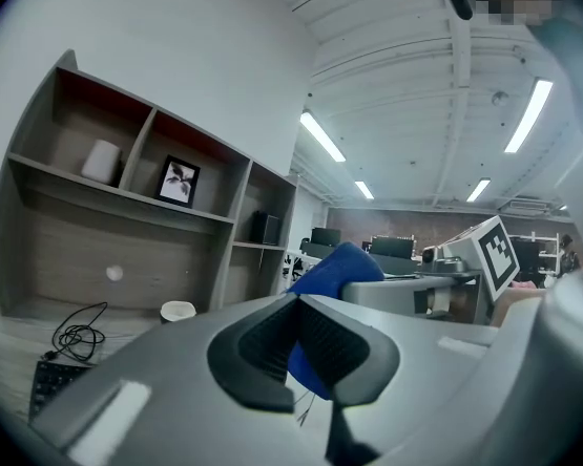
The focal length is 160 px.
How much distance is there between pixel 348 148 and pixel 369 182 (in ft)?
4.558

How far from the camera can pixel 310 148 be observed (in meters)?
2.809

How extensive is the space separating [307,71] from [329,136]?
1.107 m

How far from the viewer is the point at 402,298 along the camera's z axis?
4.35 inches

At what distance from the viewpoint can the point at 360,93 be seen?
1.491m

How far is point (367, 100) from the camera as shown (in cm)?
155.6

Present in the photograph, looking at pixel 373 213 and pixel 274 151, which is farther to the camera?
pixel 373 213

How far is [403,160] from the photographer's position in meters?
2.514

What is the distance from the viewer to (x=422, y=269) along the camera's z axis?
15.9 cm

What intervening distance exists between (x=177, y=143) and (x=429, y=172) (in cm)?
412.2

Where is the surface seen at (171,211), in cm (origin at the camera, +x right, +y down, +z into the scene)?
(-36.5, -5.9, 41.6)

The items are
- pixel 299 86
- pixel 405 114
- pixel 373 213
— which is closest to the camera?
pixel 299 86

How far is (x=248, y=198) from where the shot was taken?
649mm

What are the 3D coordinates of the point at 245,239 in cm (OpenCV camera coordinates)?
(-19.8, 3.1, 66.6)

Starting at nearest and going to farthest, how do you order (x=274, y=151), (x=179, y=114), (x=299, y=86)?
(x=179, y=114) → (x=274, y=151) → (x=299, y=86)

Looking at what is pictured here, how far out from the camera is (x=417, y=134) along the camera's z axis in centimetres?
182.7

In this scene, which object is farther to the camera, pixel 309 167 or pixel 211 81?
pixel 309 167

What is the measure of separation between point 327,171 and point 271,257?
132.14 inches

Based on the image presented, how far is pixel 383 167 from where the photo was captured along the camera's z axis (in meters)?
2.916

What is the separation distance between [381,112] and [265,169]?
2.316 m

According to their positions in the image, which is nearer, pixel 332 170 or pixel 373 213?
pixel 332 170

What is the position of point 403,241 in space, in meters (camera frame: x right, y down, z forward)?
(1.679, 0.161, 2.075)

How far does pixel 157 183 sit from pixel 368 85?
2334 millimetres
